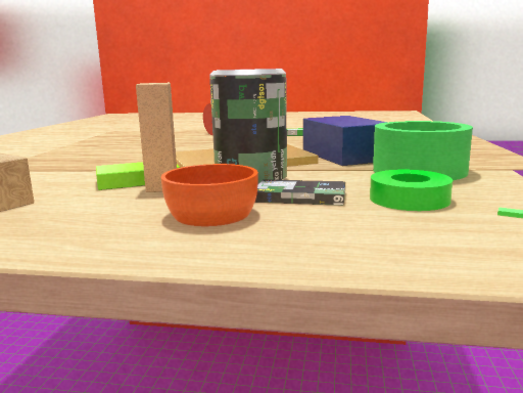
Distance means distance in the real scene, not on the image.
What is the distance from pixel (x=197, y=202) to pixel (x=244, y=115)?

5.0 inches

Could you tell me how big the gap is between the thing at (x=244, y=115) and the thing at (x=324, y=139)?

3.1 inches

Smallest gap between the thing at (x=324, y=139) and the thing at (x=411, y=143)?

0.4 inches

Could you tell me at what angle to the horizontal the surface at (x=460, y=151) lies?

90°

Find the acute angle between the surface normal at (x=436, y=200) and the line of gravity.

90°

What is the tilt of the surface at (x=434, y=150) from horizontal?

90°

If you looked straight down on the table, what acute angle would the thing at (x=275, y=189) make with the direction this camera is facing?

78°

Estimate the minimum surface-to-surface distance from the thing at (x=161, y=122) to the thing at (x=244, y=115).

1.5 inches

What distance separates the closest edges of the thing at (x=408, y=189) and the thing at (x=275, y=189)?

0.8 inches

